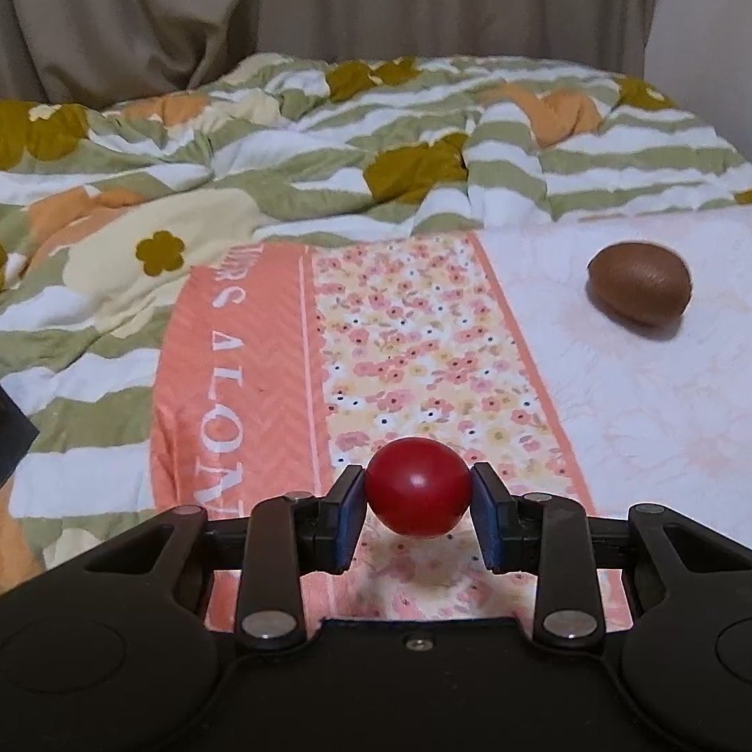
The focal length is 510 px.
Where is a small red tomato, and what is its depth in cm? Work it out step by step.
Location: (419, 482)
Edge pixels: (418, 437), (418, 537)
Span in pixels = 537 − 437 = 100 px
Real span ≈ 2.9 cm
Distance from the camera = focal length × real span ÷ span in pixels = 510 × 2.9 ÷ 100 = 14.8 cm
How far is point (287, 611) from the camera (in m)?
0.065
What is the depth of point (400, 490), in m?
0.138
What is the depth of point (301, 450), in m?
0.227
